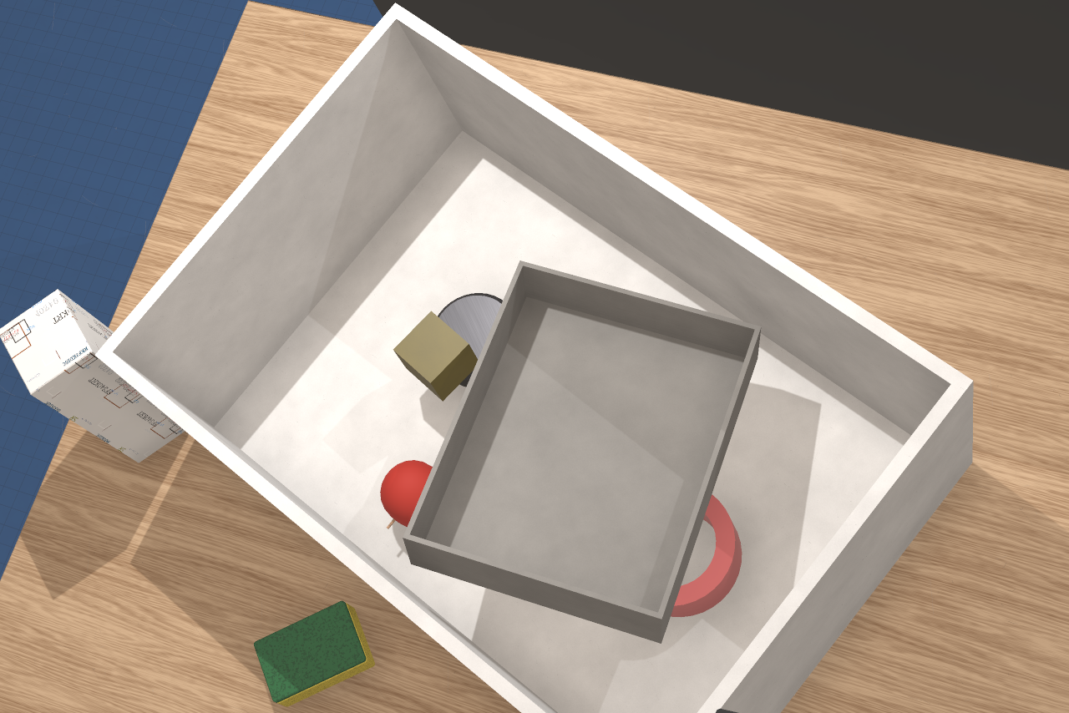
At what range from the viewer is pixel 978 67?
1.781 meters

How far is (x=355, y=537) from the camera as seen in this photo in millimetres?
1604

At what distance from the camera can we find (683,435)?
1496 mm

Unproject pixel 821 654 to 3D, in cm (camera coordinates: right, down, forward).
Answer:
(24.0, 25.0, 146.1)

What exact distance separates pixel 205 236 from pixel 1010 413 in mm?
708

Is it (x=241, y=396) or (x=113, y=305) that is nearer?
(x=241, y=396)

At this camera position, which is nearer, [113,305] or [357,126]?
[357,126]

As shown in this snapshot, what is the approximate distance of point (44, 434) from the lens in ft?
8.670

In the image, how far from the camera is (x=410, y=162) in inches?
66.08

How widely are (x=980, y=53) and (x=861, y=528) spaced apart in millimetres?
667

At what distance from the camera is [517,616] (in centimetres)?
154.4

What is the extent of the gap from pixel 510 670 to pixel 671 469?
9.05 inches

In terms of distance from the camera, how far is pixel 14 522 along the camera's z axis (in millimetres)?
2604

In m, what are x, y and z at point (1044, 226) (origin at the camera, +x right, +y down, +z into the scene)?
(0.454, -0.116, 1.556)

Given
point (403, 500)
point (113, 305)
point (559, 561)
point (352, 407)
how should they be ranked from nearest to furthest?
point (559, 561) → point (403, 500) → point (352, 407) → point (113, 305)

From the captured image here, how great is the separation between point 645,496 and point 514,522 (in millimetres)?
112

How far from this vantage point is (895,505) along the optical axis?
1341mm
